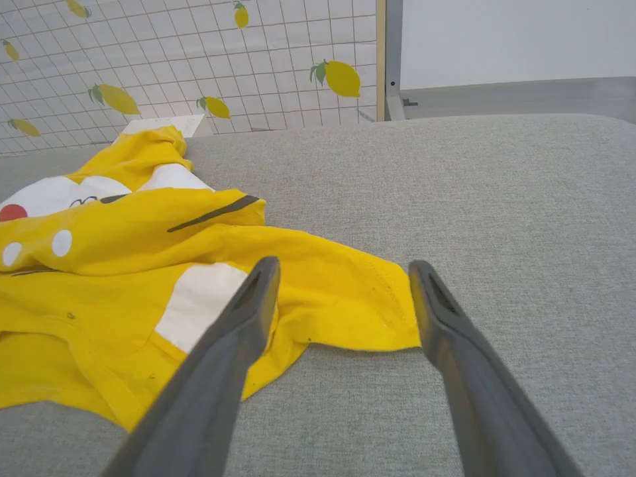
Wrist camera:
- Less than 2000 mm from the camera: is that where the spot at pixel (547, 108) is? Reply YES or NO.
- YES.
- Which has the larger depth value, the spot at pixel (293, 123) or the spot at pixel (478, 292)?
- The spot at pixel (293, 123).
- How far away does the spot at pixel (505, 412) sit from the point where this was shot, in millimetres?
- 58 mm.
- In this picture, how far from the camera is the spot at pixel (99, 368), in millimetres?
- 190 mm.
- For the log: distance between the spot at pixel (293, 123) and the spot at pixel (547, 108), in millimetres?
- 752 mm.
